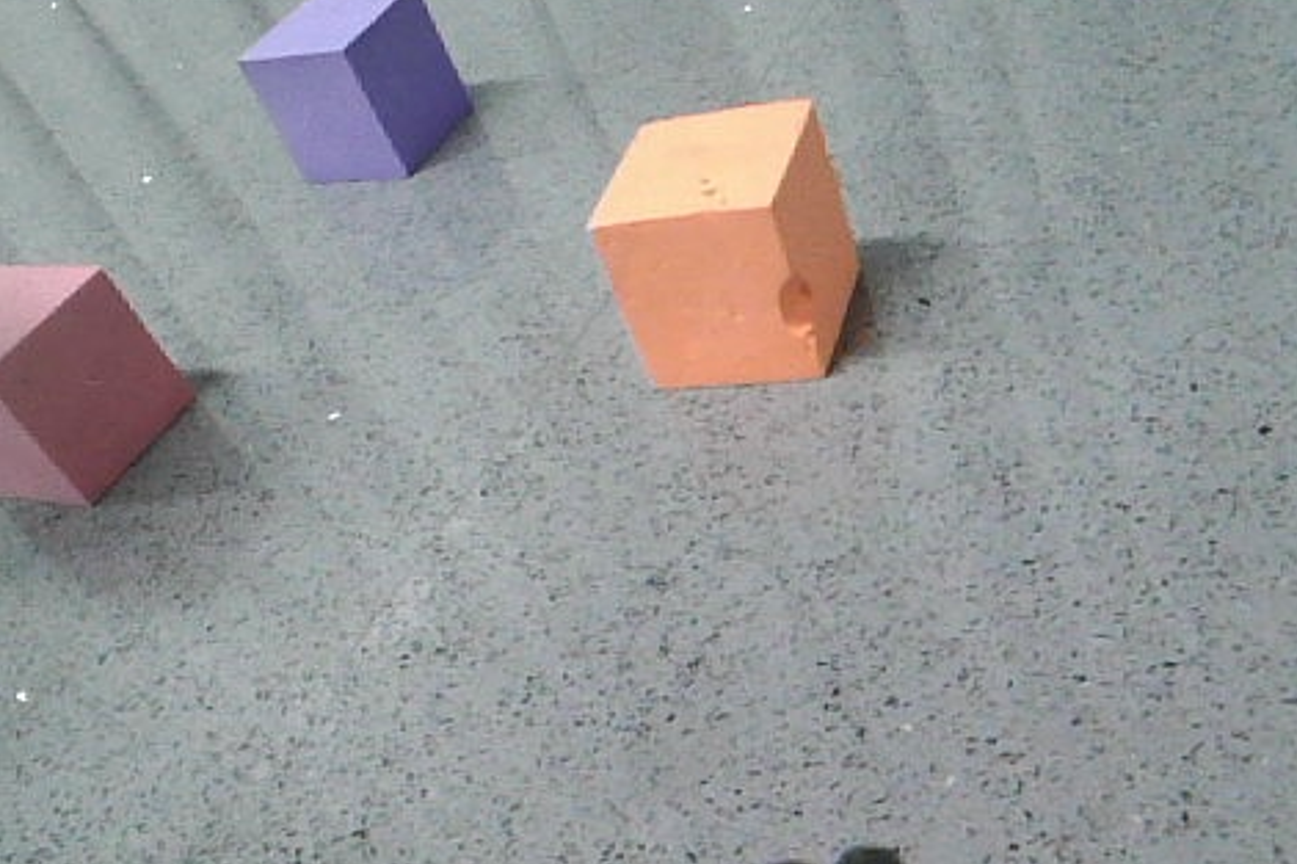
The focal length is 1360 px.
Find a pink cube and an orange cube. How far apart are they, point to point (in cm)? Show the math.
Pink cube: pixel (64, 385), depth ≈ 46.7 cm
Orange cube: pixel (718, 227), depth ≈ 39.1 cm
Offset in the image plane ≈ 23.1 cm
Depth offset = 46.7 − 39.1 = 7.6 cm
Total distance = √(offset in the image plane² + depth offset²) = √(23.1² + 7.6²) = 24.3 cm
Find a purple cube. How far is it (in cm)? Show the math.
Position in the image: (357, 84)
Edge pixels: (281, 131), (439, 40)
Span in the image = √((439 − 281)² + (131 − 40)²) = 182 px
Physical span ≈ 8.1 cm
Distance from the camera = focal length × physical span / span in the image = 1360 × 8.1 / 182 = 60.5 cm
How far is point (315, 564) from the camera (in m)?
0.425
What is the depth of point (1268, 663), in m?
0.307
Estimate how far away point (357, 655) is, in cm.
39.0
